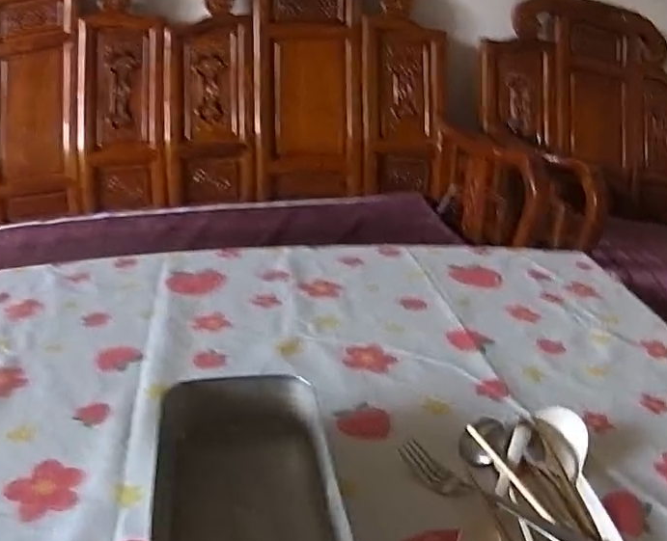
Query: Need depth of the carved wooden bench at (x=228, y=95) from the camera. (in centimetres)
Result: 142.3
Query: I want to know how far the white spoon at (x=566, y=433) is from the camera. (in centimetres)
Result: 47.3
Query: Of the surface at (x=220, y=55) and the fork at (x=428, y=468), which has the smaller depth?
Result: fork at (x=428, y=468)
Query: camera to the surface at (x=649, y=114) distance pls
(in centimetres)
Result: 157.1
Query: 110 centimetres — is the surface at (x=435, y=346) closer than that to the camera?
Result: Yes
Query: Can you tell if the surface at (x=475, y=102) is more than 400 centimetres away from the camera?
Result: No
